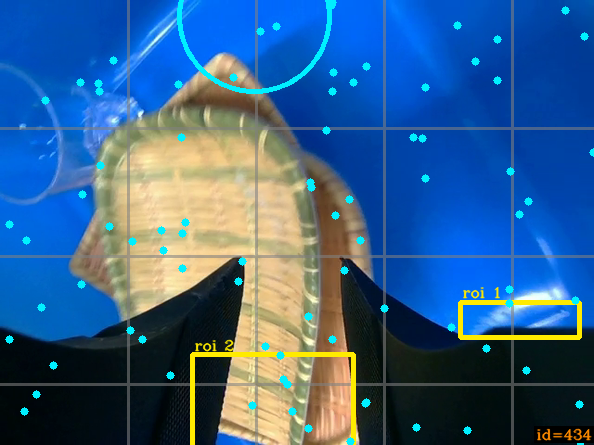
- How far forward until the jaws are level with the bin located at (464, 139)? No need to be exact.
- 107 mm.
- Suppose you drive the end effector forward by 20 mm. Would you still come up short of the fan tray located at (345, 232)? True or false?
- True.
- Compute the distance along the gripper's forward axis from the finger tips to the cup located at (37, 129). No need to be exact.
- 160 mm.
